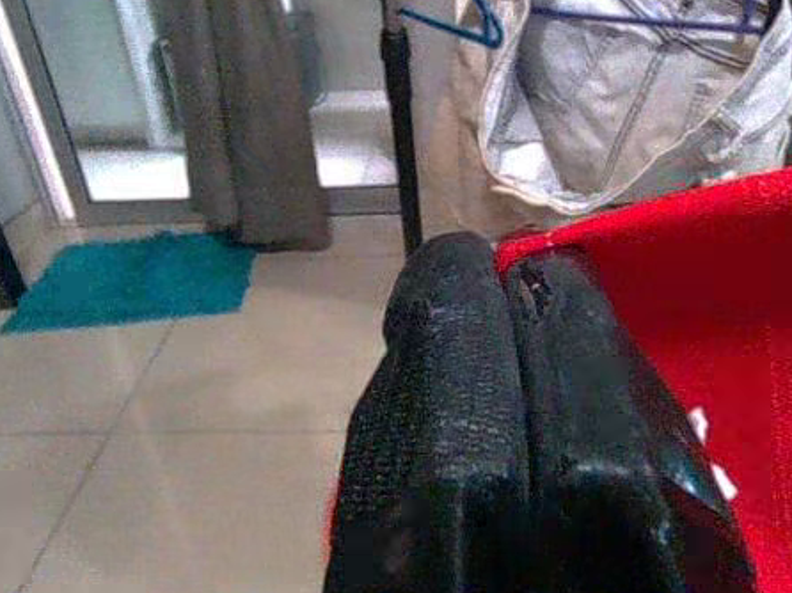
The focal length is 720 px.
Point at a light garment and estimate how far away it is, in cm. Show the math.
Position in the image: (569, 121)
Endpoints: (461, 48), (785, 142)
Size in the image = sqrt((785 - 461)**2 + (142 - 48)**2) = 337 px
Physical size ~ 33.1 cm
Depth = focal length * physical size / size in the image = 720 * 33.1 / 337 = 70.7 cm
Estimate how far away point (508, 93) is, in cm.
71.7
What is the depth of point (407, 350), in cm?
6.9
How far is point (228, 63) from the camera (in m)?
1.315
